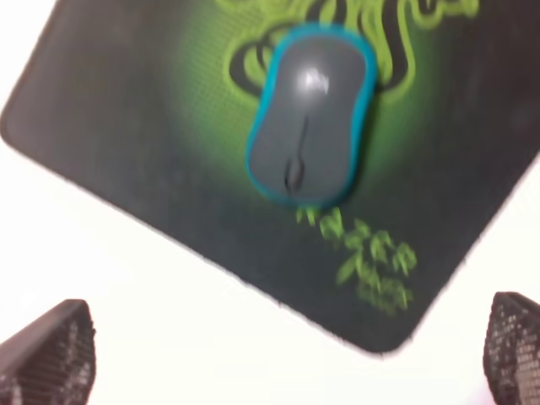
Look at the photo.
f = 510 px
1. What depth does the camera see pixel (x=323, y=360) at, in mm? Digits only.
297
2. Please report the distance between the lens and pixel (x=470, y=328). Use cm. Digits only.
28.6
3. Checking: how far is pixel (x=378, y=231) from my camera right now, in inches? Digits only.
11.2
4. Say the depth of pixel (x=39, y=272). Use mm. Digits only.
313
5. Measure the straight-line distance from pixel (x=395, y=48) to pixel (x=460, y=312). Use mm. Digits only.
149
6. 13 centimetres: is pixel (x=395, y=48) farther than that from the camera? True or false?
True
